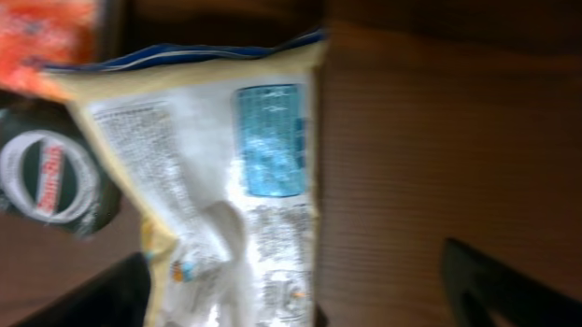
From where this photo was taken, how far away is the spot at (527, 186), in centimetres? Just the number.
19.4
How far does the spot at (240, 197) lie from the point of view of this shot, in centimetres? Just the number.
16.3
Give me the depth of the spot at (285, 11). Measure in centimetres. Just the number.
16.6
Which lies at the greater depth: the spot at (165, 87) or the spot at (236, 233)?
spot at (236, 233)
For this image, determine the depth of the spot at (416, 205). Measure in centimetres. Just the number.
19.9
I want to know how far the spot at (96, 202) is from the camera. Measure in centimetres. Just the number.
17.7
